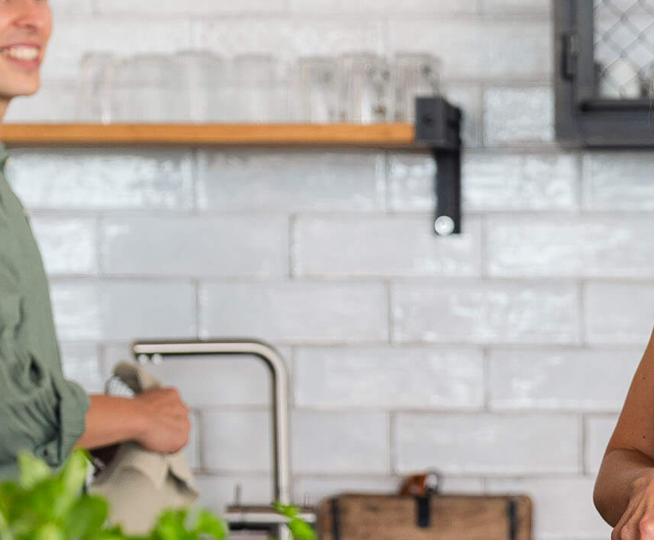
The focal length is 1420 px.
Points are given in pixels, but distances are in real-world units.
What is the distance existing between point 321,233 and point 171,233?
33 cm

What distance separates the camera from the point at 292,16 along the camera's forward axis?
311 centimetres

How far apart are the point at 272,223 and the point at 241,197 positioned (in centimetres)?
9

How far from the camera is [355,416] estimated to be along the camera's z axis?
3056mm

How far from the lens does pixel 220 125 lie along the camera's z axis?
2814 mm

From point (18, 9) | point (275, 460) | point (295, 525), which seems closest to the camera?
point (295, 525)

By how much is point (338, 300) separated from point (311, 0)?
65 cm

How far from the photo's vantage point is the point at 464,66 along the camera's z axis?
304 centimetres

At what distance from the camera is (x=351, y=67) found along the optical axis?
2851 mm

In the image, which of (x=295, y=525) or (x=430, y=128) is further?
(x=430, y=128)

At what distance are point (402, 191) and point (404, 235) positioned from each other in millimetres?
95

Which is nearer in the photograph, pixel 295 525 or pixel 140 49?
pixel 295 525

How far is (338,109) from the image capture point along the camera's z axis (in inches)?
112

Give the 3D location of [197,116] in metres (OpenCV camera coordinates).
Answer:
(-0.26, -0.30, 2.89)

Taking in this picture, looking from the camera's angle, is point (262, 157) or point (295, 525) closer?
point (295, 525)

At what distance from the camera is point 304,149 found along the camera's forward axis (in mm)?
3067

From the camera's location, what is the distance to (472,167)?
9.98 ft

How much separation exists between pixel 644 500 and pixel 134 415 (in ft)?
4.18

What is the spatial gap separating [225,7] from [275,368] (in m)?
0.81

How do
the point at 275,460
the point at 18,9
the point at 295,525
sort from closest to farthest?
the point at 295,525 < the point at 18,9 < the point at 275,460

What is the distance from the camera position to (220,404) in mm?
3078

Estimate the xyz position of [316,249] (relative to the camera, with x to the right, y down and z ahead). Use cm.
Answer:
(-2, -4, 308)

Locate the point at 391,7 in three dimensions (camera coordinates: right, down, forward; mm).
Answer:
(139, -558, 3072)
